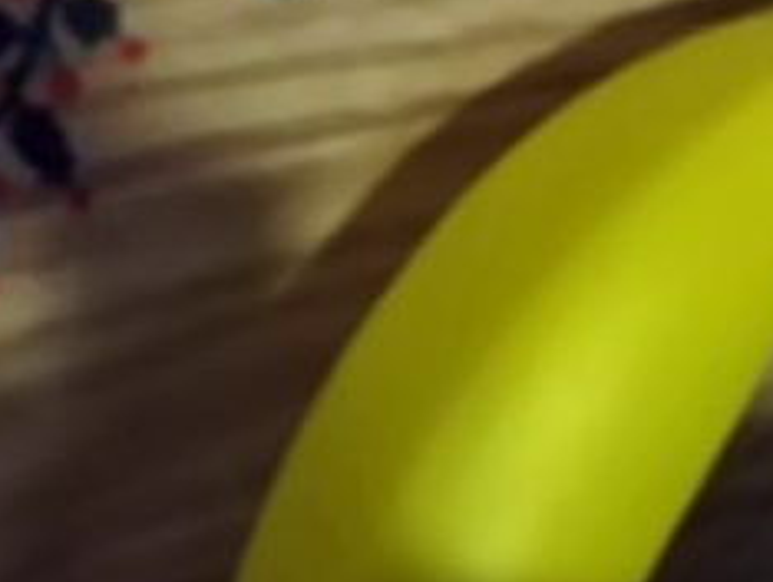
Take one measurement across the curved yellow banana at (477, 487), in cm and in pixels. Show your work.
Physical size ≈ 3.2 cm
Endpoints: (305, 427), (660, 551)
Size in the image = √((660 − 305)² + (551 − 427)²) = 376 px
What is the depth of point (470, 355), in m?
0.098
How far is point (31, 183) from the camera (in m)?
0.113
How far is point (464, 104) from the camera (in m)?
0.115
